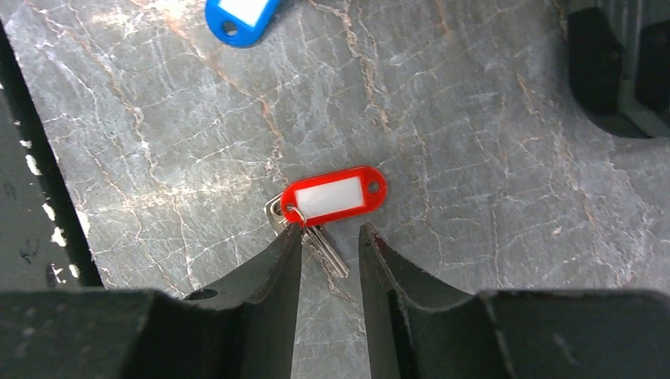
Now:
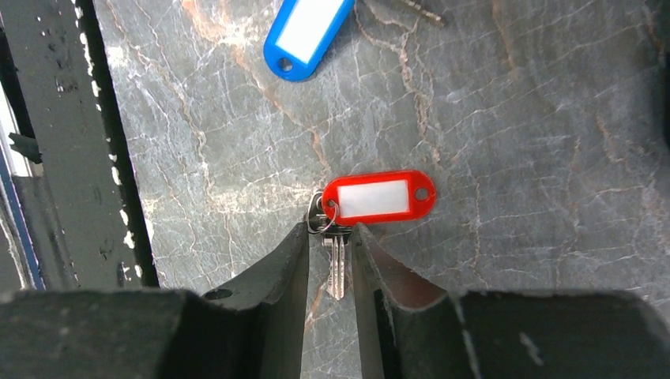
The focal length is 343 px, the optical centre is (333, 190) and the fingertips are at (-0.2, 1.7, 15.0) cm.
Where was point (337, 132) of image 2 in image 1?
[287, 100]
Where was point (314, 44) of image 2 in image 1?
[261, 5]
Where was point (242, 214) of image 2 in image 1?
[193, 193]
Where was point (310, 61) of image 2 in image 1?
[256, 25]
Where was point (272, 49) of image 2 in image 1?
[214, 11]
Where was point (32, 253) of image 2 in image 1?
out of view
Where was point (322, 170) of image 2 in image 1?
[275, 140]
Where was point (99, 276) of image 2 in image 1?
[22, 283]
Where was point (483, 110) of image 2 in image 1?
[423, 71]
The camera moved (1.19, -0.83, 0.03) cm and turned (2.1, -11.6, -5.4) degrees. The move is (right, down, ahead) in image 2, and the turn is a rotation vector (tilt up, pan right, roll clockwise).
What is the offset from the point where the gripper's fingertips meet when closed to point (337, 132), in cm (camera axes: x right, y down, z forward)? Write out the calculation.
Same point in image 1: (287, 100)
Lens distortion: small
Corrected for the turn = (287, 100) rotated by (-2.1, 11.6, 5.4) degrees = (365, 113)
Disparity in x = 365 − 337 = 28 px
Pixels from centre = 365 − 333 = 32 px
Depth = (focal length × move right − pixels from centre × move ahead) ÷ disparity = (343 × 1.19 − 32 × 0.03) ÷ 28 = (408.17 − 0.96) ÷ 28 = 407.21 ÷ 28 = 14.5 cm
Right of the camera = (x − centre x) × depth ÷ focal length = (337 − 333) × 14.5 ÷ 343 = 0.2 cm
Down from the camera = (y − centre y) × depth ÷ focal length = (132 − 190) × 14.5 ÷ 343 = -2.5 cm
Offset = (right, down, depth) − fingertips = (0.2, -2.5, 14.5) − (-0.2, 1.7, 15.0) = (0.4, -4.2, -0.5) cm
Is that point where the fingertips would close? no
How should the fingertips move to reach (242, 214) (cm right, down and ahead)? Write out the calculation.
Same point in image 1: (193, 193)
Lens distortion: small
Corrected for the turn = (193, 193) rotated by (-2.1, 11.6, 5.4) degrees = (268, 196)
Disparity in x = 268 − 242 = 26 px
Pixels from centre = 268 − 333 = -65 px
Depth = (focal length × move right − pixels from centre × move ahead) ÷ disparity = (343 × 1.19 − (-65) × 0.03) ÷ 26 = (408.17 − (-1.95)) ÷ 26 = 410.12 ÷ 26 = 15.8 cm
Right of the camera = (x − centre x) × depth ÷ focal length = (242 − 333) × 15.8 ÷ 343 = -4.2 cm
Down from the camera = (y − centre y) × depth ÷ focal length = (214 − 190) × 15.8 ÷ 343 = 1.1 cm
Offset = (right, down, depth) − fingertips = (-4.2, 1.1, 15.8) − (-0.2, 1.7, 15.0) = (-4.0, -0.6, 0.8) cm
Is that point where the fingertips would close? maybe
